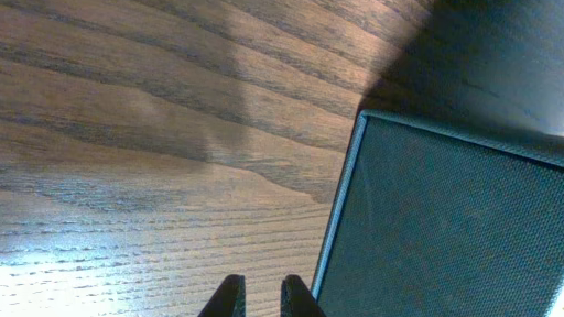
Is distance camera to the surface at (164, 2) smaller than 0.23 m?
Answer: Yep.
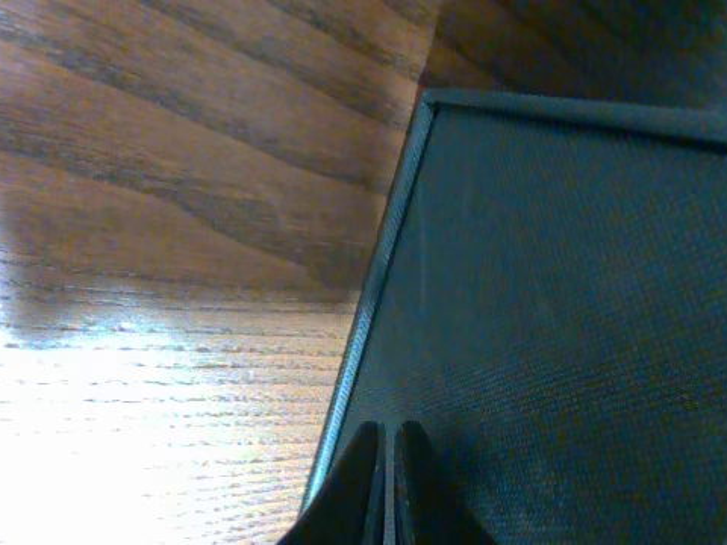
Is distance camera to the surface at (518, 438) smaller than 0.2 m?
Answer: Yep.
